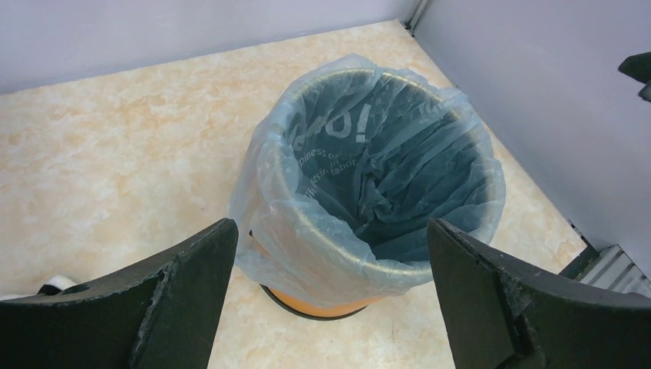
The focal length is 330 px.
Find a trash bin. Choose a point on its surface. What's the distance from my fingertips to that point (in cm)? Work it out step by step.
Where the fingertips would meet: pixel (331, 227), depth ~ 14.9 cm
Trash bin: pixel (369, 161), depth ~ 45.6 cm
Ahead = object depth - fingertip depth = 45.6 - 14.9 = 30.7 cm
Right of the fingertips ~ 5.3 cm
Down from the fingertips ~ -5.1 cm
Total distance = sqrt(ahead**2 + right**2 + down**2) = sqrt(30.7**2 + 5.3**2 + (-5.1)**2) = 31.6 cm
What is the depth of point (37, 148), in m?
0.48
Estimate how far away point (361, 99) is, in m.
0.38
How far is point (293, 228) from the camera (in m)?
0.26
